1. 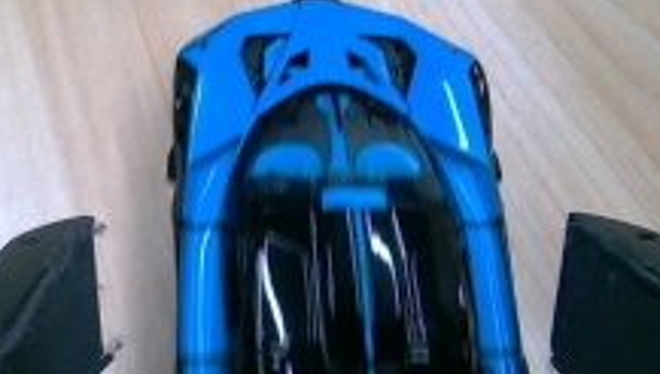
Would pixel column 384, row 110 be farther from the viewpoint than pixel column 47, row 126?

no

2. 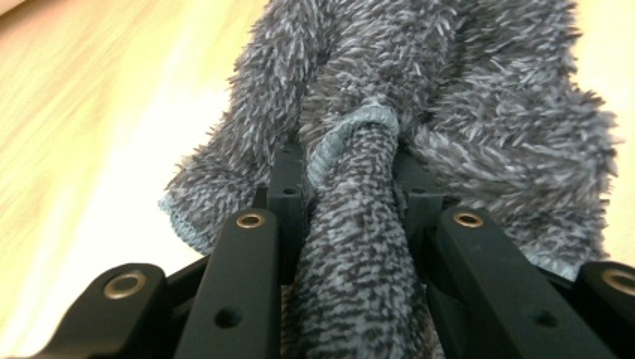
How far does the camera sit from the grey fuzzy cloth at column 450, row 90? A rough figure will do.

99 mm

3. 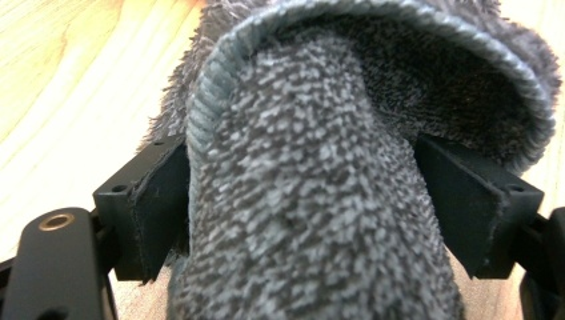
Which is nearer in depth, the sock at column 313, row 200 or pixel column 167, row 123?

the sock at column 313, row 200

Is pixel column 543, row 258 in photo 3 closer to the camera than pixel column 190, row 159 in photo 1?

yes

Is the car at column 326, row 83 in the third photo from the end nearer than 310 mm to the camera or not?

yes

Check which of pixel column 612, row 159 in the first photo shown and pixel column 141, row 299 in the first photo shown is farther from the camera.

pixel column 612, row 159 in the first photo shown

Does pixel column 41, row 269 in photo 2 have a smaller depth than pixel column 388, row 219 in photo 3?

no

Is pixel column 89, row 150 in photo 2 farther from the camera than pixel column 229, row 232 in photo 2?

yes

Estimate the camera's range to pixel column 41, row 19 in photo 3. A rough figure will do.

144 mm

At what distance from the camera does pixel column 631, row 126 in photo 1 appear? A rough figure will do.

176 mm

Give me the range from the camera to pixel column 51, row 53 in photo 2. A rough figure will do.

150 mm

